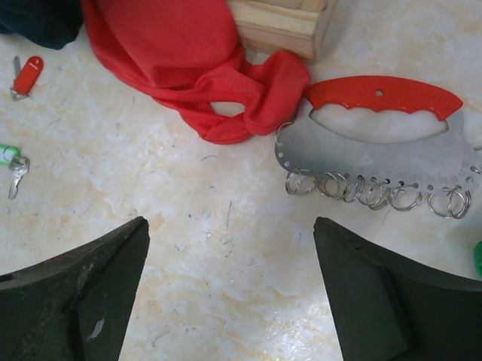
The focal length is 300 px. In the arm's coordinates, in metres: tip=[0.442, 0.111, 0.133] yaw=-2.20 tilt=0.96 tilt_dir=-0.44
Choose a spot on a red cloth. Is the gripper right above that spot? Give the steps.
Red cloth: pixel (176, 50)
Spot straight below the gripper: (268, 213)
Offset right in the picture ≈ -0.064 m
Offset up in the picture ≈ 0.128 m
Picture right, in the arm's axes = (cos(yaw), sin(yaw)) = (cos(-2.20), sin(-2.20)) = (-0.589, -0.808)
Picture up, in the arm's axes = (-sin(yaw), cos(yaw)) = (0.808, -0.589)
Move = offset right × picture right + offset up × picture up = -0.064 × (-0.589, -0.808) + 0.128 × (0.808, -0.589) = (0.141, -0.024) m
Target = tip + move = (0.442, 0.111) + (0.141, -0.024) = (0.583, 0.087) m
Distance to move = √(0.141² + (-0.024)²) = 0.143 m
Lined up (within 0.02 m)? 0.143 ≥ 0.02, so no
